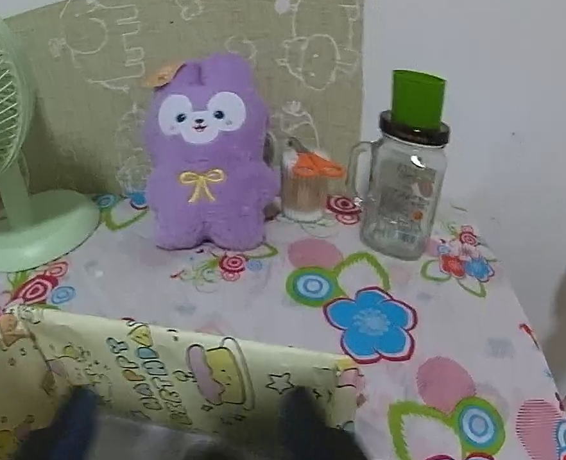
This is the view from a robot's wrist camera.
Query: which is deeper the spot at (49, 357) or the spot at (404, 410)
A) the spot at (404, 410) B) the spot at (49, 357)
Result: A
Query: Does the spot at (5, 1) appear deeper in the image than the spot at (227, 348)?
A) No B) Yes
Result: B
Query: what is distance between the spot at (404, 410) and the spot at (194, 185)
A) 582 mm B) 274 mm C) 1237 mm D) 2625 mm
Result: B
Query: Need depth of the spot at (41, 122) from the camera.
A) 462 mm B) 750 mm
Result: A
